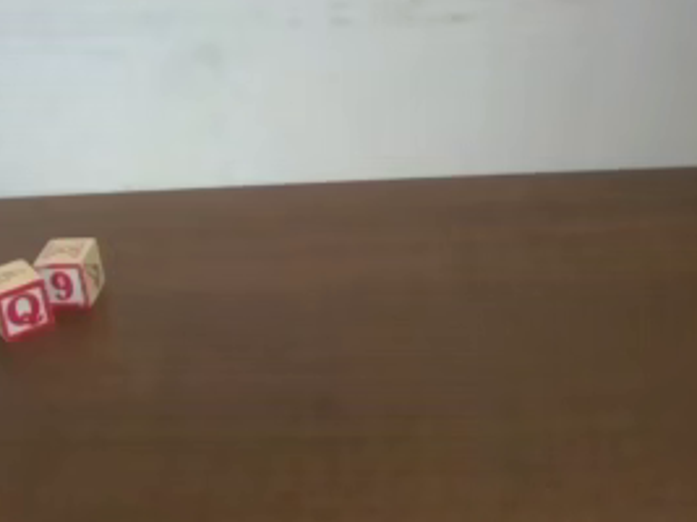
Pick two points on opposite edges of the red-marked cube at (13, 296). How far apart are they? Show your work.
Real size ≈ 3.9 cm
Edge pixels: (3, 265), (25, 332)
Apparent size = √((25 − 3)² + (332 − 265)²) = 71 px
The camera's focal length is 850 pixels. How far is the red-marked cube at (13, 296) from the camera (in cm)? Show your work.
Depth = focal length × real size ÷ apparent size = 850 × 3.9 ÷ 71 = 46.7 cm
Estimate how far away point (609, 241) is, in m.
0.517
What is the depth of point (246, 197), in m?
0.615
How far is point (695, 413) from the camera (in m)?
0.374
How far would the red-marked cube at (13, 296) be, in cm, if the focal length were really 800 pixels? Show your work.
Depth = focal length × real size ÷ apparent size = 800 × 3.9 ÷ 71 = 43.9 cm
